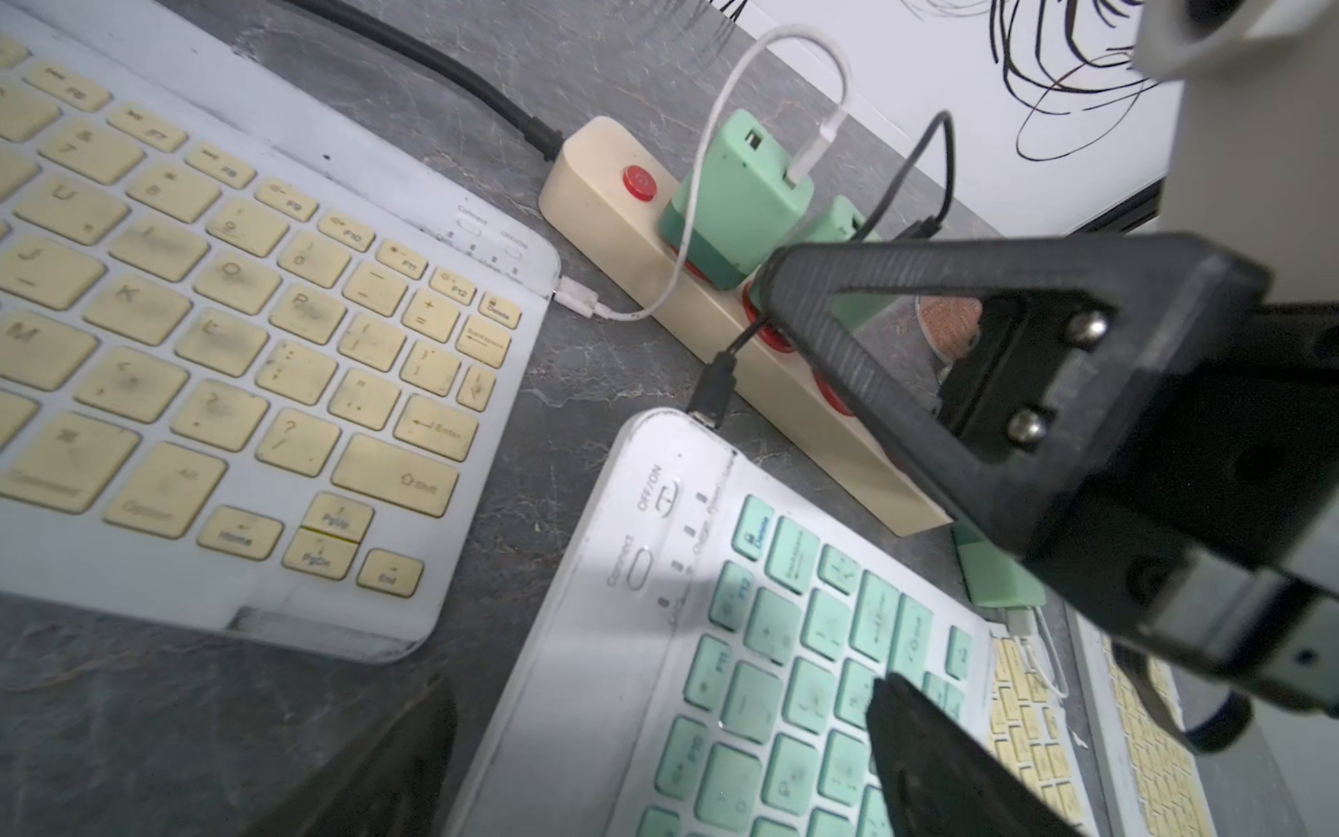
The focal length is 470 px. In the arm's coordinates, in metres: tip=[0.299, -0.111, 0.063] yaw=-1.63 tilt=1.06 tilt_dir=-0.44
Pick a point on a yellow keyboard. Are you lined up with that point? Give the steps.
Yellow keyboard: at (262, 361)
Going straight down, the gripper lands at: (659, 687)
Offset right in the image ~ -0.092 m
Offset up in the image ~ 0.073 m
Image right, in the arm's axes = (cos(yaw), sin(yaw)) = (cos(-1.63), sin(-1.63)) = (-0.059, -0.998)
Image up, in the arm's axes = (-sin(yaw), cos(yaw)) = (0.998, -0.059)
Move = offset right * image right + offset up * image up = -0.092 * (-0.059, -0.998) + 0.073 * (0.998, -0.059) = (0.078, 0.088) m
Goal = tip + move = (0.299, -0.111) + (0.078, 0.088) = (0.377, -0.023) m
Length of the move = sqrt(0.078**2 + 0.088**2) = 0.118 m
Lined up (within 0.02 m)? 0.118 >= 0.02, so no
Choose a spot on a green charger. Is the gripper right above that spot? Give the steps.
Green charger: at (750, 207)
Going straight down, the gripper lands at: (659, 687)
Offset right in the image ~ 0.029 m
Offset up in the image ~ 0.141 m
Image right, in the arm's axes = (cos(yaw), sin(yaw)) = (cos(-1.63), sin(-1.63)) = (-0.059, -0.998)
Image up, in the arm's axes = (-sin(yaw), cos(yaw)) = (0.998, -0.059)
Move = offset right * image right + offset up * image up = 0.029 * (-0.059, -0.998) + 0.141 * (0.998, -0.059) = (0.139, -0.037) m
Goal = tip + move = (0.299, -0.111) + (0.139, -0.037) = (0.438, -0.148) m
Length of the move = sqrt(0.139**2 + (-0.037)**2) = 0.144 m
Lined up (within 0.02 m)? 0.144 >= 0.02, so no
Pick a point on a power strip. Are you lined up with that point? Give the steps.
Power strip: at (607, 193)
Going straight down, the gripper lands at: (659, 687)
Offset right in the image ~ -0.010 m
Offset up in the image ~ 0.163 m
Image right, in the arm's axes = (cos(yaw), sin(yaw)) = (cos(-1.63), sin(-1.63)) = (-0.059, -0.998)
Image up, in the arm's axes = (-sin(yaw), cos(yaw)) = (0.998, -0.059)
Move = offset right * image right + offset up * image up = -0.010 * (-0.059, -0.998) + 0.163 * (0.998, -0.059) = (0.163, 0.000) m
Goal = tip + move = (0.299, -0.111) + (0.163, 0.000) = (0.462, -0.111) m
Length of the move = sqrt(0.163**2 + 0.000**2) = 0.163 m
Lined up (within 0.02 m)? 0.163 >= 0.02, so no
